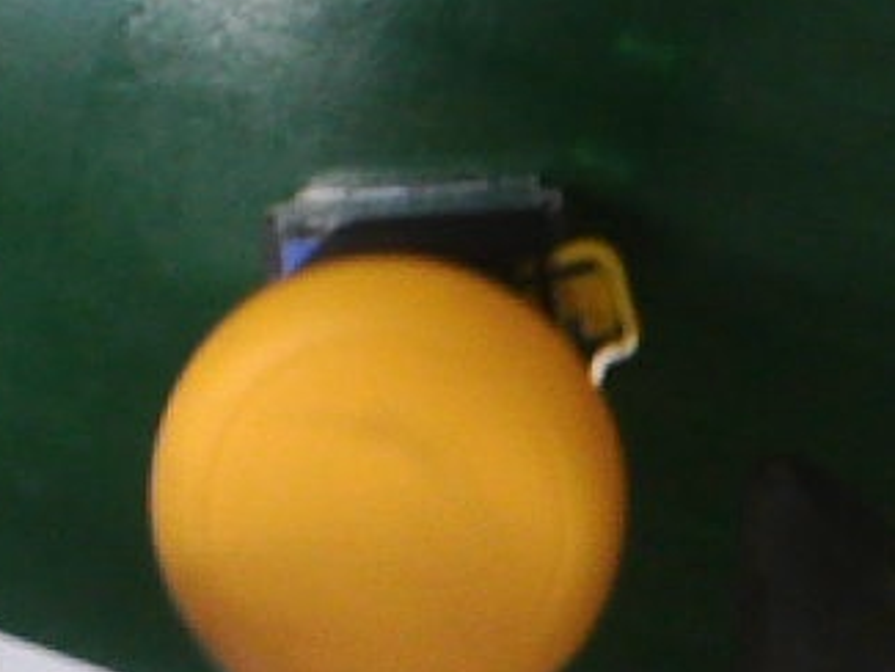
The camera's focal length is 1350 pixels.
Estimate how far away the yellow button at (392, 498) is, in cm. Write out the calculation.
Physical span ~ 3.9 cm
Opposite edges: (152, 498), (623, 498)
Apparent span = 623 - 152 = 471 px
Depth = focal length * physical span / apparent span = 1350 * 3.9 / 471 = 11.2 cm
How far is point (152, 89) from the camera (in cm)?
17.9
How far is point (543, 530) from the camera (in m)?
0.106
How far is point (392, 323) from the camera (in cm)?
11.0
